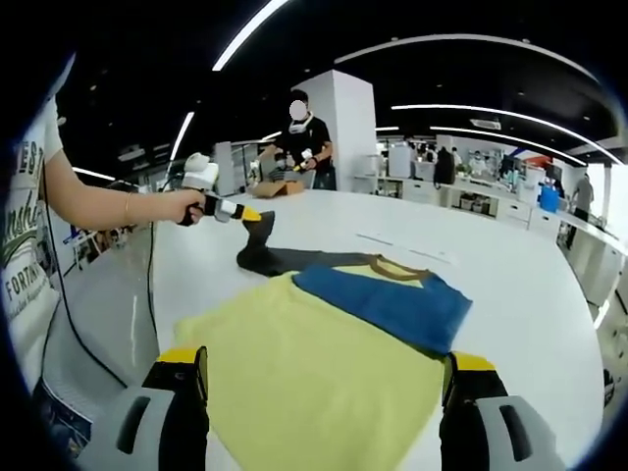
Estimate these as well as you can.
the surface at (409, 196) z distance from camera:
2.159 m.
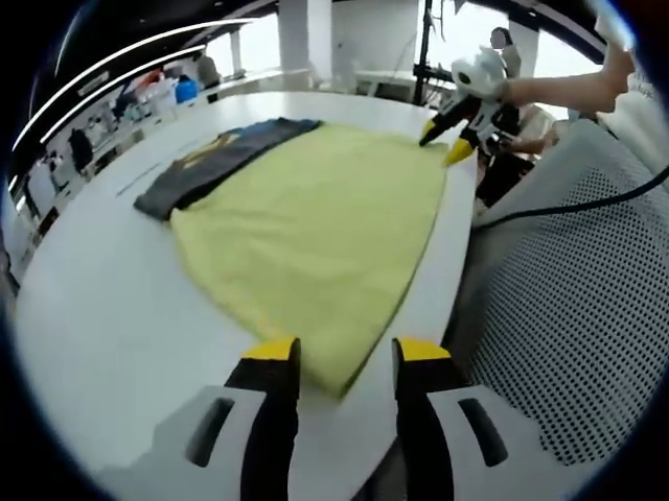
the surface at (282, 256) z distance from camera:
0.170 m.
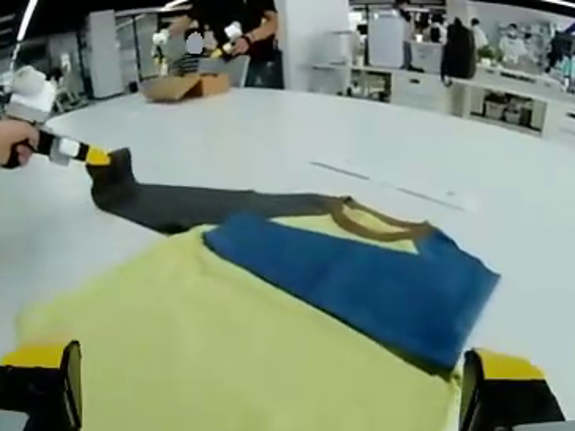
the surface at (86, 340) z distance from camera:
0.247 m.
